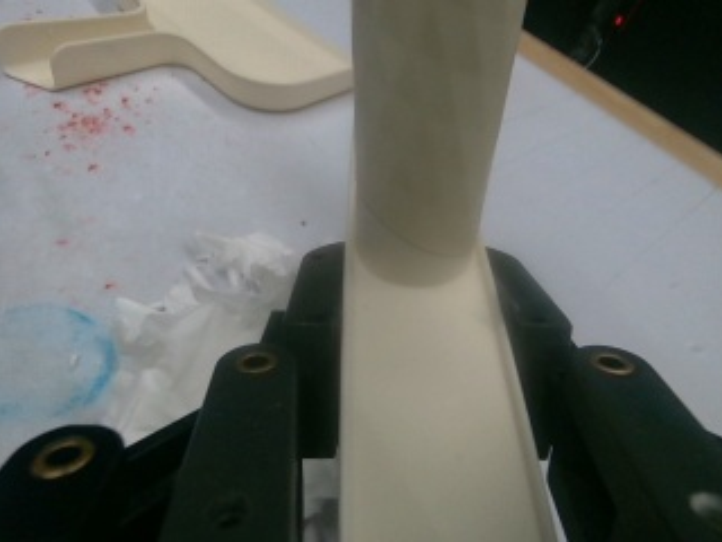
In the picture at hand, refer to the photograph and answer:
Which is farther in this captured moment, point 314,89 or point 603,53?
point 603,53

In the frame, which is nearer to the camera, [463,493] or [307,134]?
[463,493]

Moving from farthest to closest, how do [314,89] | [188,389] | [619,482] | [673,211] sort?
[673,211] → [314,89] → [188,389] → [619,482]

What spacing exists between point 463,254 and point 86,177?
187mm

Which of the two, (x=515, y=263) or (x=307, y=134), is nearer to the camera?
(x=515, y=263)

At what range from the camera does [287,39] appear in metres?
0.32

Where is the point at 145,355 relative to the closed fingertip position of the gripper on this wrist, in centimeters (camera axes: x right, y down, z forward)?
(-8.3, 2.0, 5.3)

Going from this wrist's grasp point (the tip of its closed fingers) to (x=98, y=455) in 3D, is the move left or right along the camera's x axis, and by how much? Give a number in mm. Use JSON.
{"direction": "left", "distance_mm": 42}

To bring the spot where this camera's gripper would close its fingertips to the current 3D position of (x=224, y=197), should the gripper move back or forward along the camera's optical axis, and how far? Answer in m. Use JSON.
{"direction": "forward", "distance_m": 0.111}

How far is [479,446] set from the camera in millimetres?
70

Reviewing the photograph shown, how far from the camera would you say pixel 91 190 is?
8.23 inches

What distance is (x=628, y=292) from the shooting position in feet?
0.79

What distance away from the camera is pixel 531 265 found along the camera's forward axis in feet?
0.78

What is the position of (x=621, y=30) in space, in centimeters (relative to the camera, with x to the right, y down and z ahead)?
(85.4, -78.7, 158.5)

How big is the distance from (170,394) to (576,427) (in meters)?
0.13

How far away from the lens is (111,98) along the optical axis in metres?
0.25

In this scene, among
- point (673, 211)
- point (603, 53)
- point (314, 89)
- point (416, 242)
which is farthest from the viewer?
point (603, 53)

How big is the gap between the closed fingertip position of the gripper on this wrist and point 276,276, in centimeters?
9.9

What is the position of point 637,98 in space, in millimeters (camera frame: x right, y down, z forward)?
(912, -570, 1597)

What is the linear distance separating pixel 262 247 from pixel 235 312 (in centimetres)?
3.6

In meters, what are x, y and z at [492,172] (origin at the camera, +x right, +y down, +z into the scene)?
(0.076, -0.057, 0.282)

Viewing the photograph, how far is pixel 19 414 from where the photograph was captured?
147 millimetres

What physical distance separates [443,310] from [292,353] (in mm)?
28

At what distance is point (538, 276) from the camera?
0.769 feet

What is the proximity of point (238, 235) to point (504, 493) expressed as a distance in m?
0.17

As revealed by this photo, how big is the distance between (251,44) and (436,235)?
274 mm

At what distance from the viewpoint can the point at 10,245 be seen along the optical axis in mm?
184
